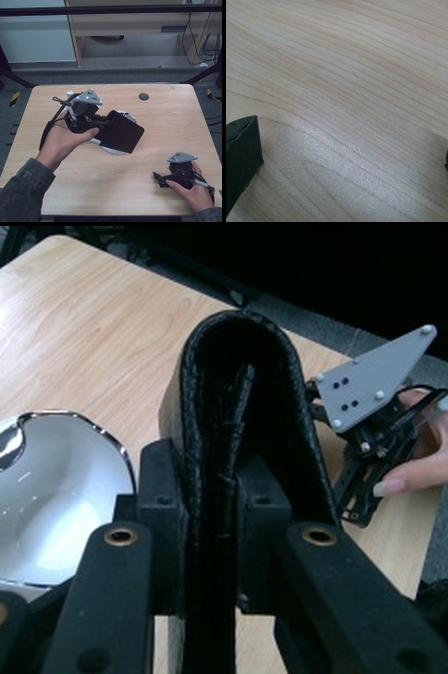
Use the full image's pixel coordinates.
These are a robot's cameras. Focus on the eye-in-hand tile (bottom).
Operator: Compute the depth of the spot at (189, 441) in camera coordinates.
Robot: 8.9 cm.
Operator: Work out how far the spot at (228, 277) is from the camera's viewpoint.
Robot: 142.3 cm.
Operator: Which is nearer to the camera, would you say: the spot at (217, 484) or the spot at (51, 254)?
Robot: The spot at (217, 484).
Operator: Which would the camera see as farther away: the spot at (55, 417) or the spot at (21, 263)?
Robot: The spot at (21, 263).
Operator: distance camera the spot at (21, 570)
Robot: 29.3 cm.
